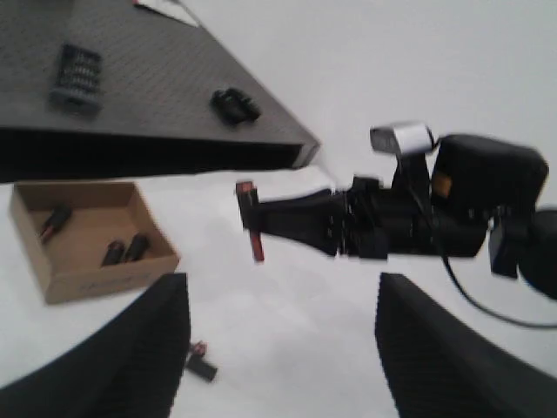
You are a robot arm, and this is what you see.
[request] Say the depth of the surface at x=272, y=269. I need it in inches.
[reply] It's about 26.6 inches away.
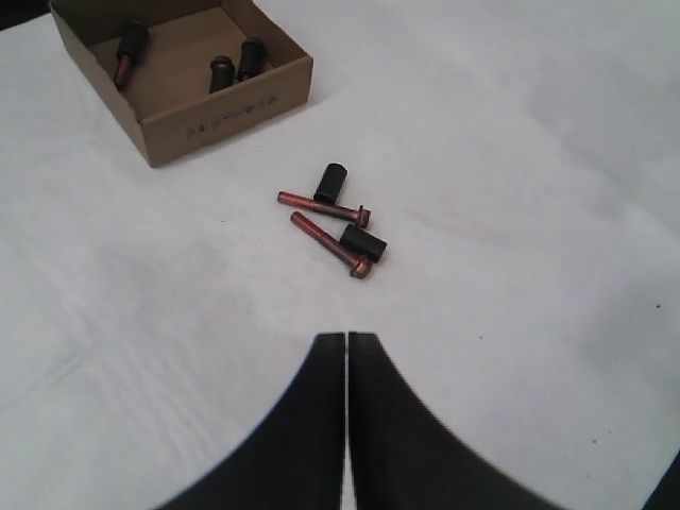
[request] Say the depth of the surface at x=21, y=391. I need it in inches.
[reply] It's about 12.6 inches away.
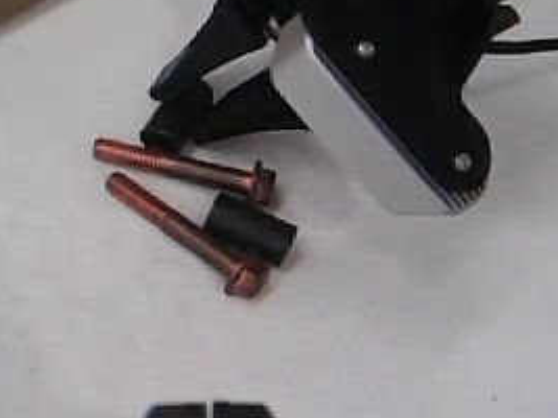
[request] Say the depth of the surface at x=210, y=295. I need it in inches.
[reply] It's about 15.4 inches away.
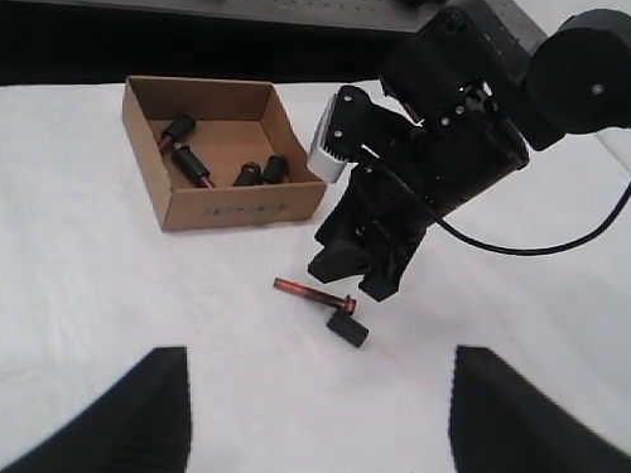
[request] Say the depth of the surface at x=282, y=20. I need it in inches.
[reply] It's about 28.3 inches away.
